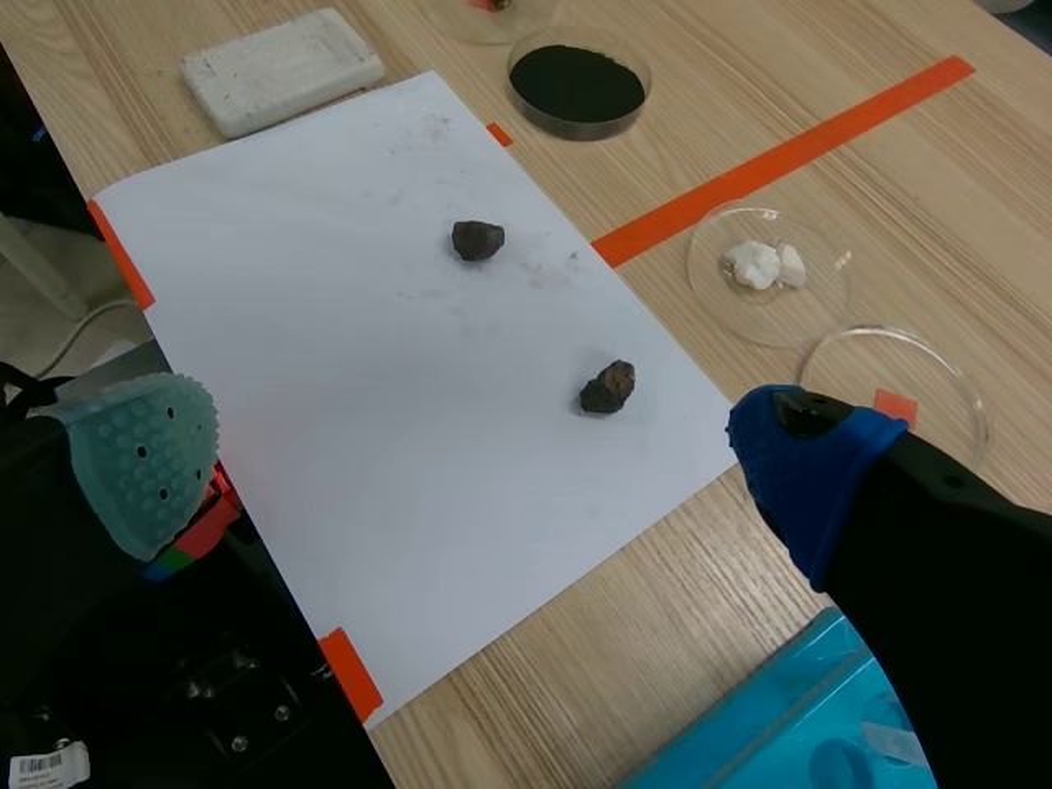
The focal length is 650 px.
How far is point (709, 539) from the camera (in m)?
0.28
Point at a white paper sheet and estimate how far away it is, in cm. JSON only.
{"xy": [429, 485], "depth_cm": 28.3}
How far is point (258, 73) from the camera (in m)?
0.36
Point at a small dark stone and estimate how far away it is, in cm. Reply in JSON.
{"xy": [609, 390], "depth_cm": 28.9}
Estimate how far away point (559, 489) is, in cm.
28.7
